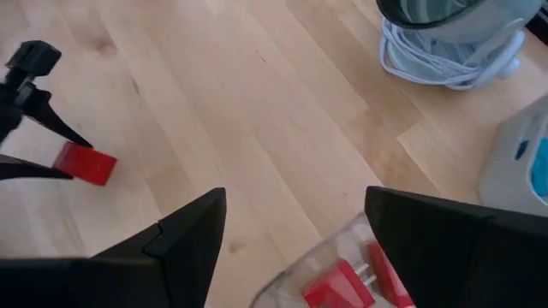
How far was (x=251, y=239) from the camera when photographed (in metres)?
0.31

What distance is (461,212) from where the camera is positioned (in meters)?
0.07

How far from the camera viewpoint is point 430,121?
0.34m

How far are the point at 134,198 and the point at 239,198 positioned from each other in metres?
0.13

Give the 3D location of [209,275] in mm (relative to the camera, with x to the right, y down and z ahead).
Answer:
(-20, 39, 87)

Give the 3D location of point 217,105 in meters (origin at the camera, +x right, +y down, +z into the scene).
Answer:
(-0.072, -0.062, 0.361)

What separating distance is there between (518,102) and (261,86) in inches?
12.63

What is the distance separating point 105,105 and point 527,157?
473 millimetres

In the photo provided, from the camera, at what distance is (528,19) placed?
0.25m

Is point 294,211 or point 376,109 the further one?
point 376,109

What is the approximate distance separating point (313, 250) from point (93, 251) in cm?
25.2

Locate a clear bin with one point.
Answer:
(334,257)

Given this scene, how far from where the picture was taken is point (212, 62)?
1.241ft

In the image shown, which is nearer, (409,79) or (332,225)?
(332,225)

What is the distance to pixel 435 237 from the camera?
0.07m

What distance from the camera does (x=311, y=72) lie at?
0.37m

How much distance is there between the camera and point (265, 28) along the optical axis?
38.9 cm

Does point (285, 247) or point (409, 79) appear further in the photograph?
point (409, 79)
